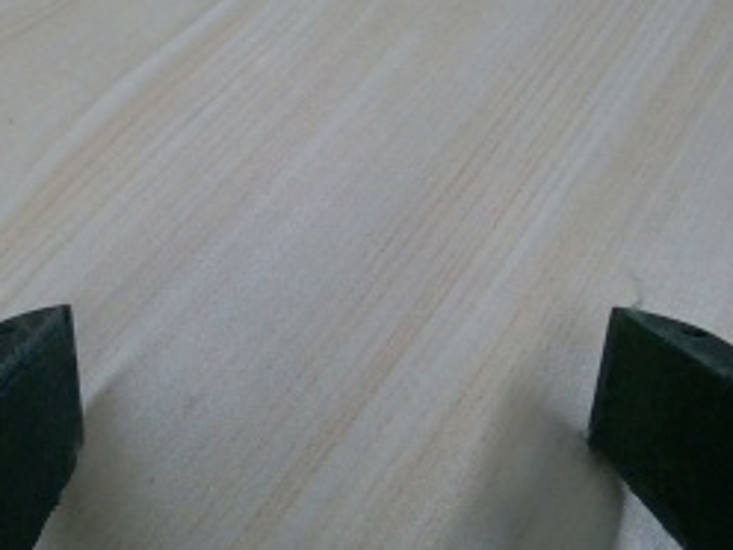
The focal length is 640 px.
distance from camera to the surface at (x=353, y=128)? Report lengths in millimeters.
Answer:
Approx. 136mm
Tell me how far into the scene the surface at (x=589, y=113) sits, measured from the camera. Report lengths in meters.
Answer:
Approx. 0.145m
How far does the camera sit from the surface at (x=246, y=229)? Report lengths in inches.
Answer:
Approx. 4.7in
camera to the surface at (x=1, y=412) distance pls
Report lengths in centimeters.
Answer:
Approx. 6.4cm
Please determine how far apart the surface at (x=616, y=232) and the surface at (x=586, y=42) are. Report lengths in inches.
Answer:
Approx. 2.1in
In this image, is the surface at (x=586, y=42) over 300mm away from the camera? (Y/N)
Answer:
N
